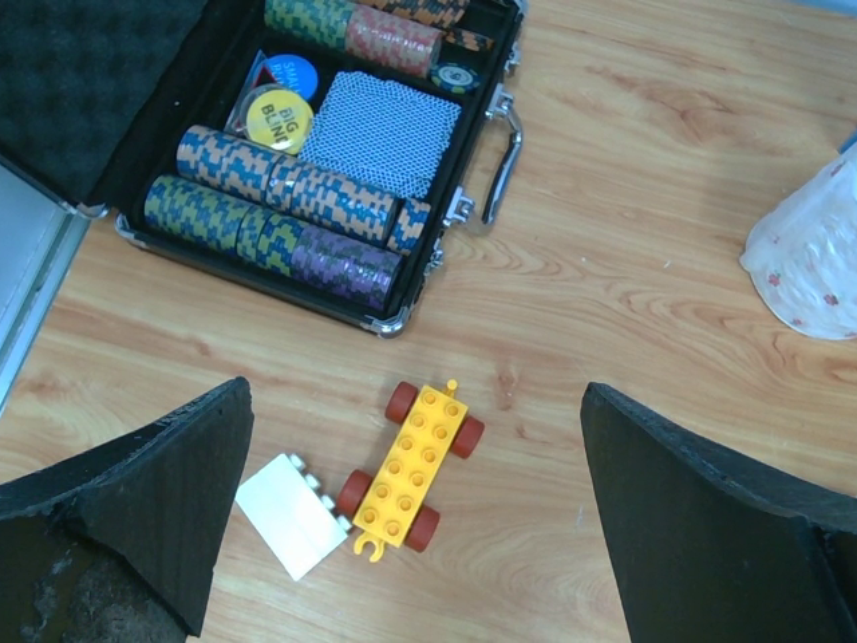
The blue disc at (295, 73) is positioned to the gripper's left.
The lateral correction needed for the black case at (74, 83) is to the left.
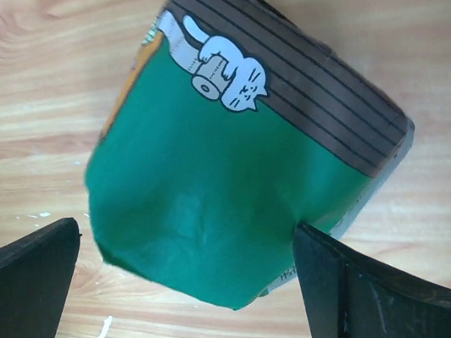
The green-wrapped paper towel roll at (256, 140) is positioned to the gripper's right.
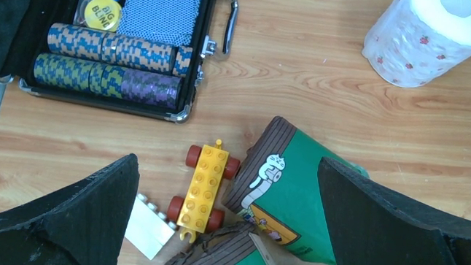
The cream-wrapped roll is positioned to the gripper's right.
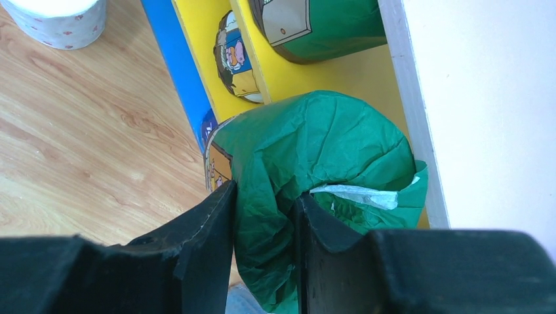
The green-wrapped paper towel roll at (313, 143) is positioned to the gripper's right.
